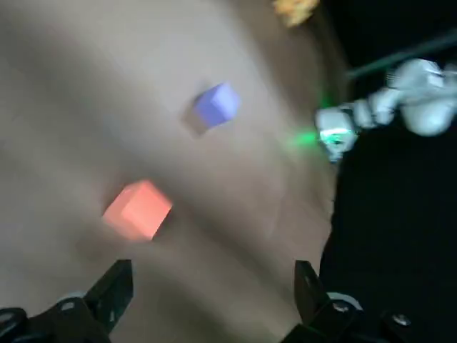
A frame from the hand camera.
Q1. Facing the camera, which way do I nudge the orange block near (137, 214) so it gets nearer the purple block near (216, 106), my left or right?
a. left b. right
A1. a

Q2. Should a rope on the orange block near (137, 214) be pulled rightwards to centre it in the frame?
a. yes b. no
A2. a

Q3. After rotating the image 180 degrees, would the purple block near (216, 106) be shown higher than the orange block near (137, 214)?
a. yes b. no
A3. b

